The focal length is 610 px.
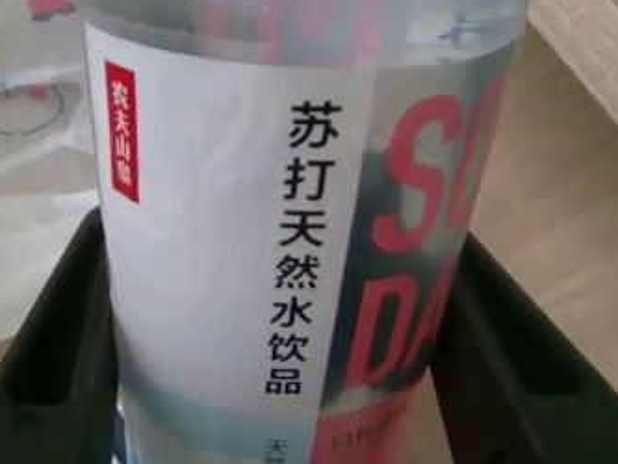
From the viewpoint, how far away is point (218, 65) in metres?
0.07

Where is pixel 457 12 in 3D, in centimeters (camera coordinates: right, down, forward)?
(1.6, -2.5, 7.2)

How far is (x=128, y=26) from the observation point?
0.07 m

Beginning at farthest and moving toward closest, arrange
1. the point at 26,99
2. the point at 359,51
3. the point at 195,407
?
the point at 26,99
the point at 195,407
the point at 359,51

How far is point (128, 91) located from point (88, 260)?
0.123 feet

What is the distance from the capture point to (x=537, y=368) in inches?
3.50

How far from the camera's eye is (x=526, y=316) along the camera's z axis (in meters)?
0.10

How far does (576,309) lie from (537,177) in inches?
3.82

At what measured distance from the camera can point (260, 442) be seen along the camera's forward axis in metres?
0.09

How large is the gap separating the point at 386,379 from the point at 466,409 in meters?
0.01

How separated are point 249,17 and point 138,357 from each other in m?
0.05

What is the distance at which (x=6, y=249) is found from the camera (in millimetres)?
315

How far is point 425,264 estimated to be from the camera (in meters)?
0.09

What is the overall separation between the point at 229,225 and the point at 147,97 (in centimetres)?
1.8

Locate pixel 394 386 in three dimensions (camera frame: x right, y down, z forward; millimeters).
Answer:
(12, 24, 95)

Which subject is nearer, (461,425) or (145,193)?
(145,193)

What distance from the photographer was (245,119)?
6.8cm

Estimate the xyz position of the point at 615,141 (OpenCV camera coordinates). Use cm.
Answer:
(18.7, -5.6, 41.5)

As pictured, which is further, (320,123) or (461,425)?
(461,425)

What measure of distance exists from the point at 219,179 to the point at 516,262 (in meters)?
0.44

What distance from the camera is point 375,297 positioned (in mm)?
84

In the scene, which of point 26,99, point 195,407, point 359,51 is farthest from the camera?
point 26,99

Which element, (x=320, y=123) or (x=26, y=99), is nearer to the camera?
(x=320, y=123)
